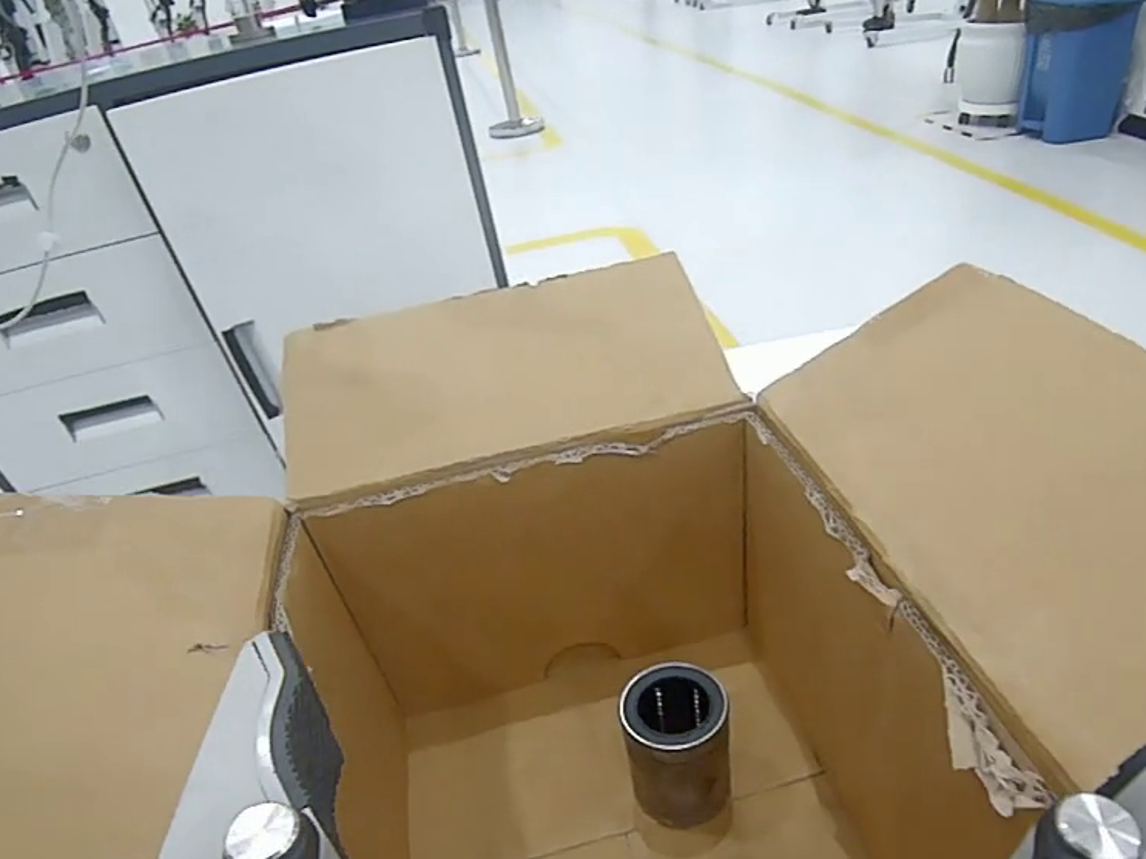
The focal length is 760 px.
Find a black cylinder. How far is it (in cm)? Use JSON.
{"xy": [674, 759], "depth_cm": 33.9}
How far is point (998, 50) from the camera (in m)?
2.939
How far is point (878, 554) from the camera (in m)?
0.281
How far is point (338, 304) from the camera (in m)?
0.951
